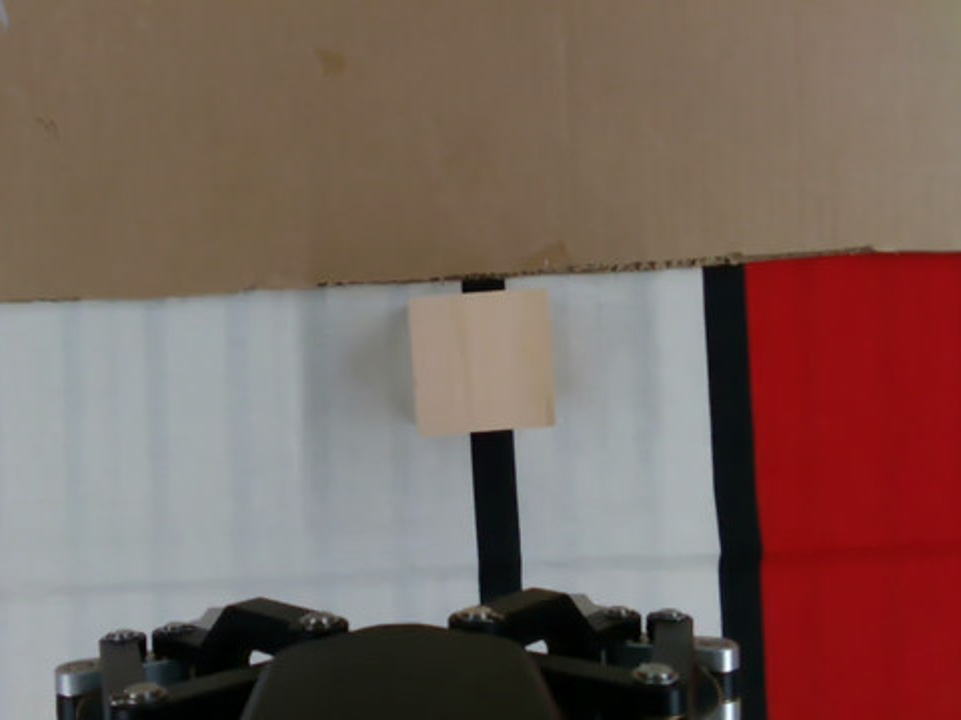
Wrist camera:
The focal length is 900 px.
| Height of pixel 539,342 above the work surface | 52mm |
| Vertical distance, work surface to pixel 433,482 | 0mm |
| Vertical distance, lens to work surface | 443mm |
